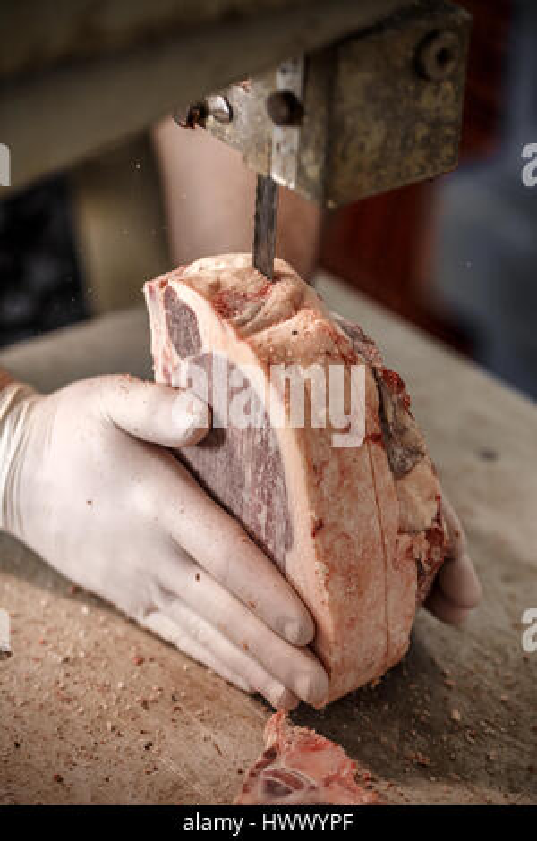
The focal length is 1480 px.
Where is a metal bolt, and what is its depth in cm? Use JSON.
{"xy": [439, 56], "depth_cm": 71.1}
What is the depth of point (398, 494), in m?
0.872
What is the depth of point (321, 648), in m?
0.882
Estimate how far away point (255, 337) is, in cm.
83.2
